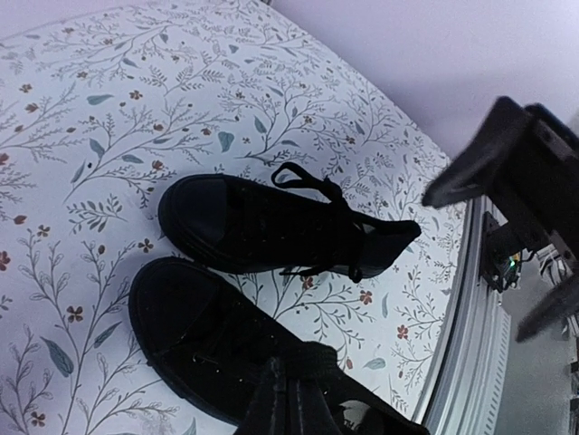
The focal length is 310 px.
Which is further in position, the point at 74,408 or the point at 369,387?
the point at 369,387

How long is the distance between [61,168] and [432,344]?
1.466 feet

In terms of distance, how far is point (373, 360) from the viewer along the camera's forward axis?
27.9 centimetres

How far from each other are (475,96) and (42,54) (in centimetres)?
79.1

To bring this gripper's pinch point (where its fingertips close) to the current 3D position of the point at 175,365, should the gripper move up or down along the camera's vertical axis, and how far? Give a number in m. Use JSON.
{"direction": "down", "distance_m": 0.047}

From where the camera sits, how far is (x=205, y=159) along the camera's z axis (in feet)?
1.041

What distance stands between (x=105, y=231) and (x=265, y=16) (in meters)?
0.602

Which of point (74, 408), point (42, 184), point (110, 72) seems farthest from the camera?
point (110, 72)

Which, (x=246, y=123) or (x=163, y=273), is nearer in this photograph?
(x=163, y=273)

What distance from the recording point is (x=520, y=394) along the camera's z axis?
1.147 ft

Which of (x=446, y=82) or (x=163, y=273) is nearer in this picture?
(x=163, y=273)

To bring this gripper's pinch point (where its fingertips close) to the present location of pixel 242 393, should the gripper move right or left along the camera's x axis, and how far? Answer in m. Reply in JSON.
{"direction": "left", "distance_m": 0.030}

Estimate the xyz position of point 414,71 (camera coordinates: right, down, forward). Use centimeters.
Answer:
(29.0, -32.1, 60.8)

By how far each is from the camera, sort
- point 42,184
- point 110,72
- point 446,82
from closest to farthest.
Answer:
point 42,184, point 110,72, point 446,82

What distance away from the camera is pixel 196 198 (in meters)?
0.234

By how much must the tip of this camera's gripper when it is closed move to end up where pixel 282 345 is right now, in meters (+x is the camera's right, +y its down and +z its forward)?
(-0.003, 0.039, 0.106)

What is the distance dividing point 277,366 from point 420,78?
0.702 meters

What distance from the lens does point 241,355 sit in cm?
18.5

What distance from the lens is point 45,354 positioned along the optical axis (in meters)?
0.158

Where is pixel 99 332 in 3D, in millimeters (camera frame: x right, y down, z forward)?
(-139, 88, 188)

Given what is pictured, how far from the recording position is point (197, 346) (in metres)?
0.182

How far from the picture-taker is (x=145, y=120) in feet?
1.006

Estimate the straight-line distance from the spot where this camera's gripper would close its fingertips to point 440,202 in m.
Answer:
0.102

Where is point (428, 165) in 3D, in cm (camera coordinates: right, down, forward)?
(27.5, -9.3, 55.2)

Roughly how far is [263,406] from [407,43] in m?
0.723

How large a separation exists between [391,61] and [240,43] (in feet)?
1.166

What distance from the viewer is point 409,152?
1.770 ft
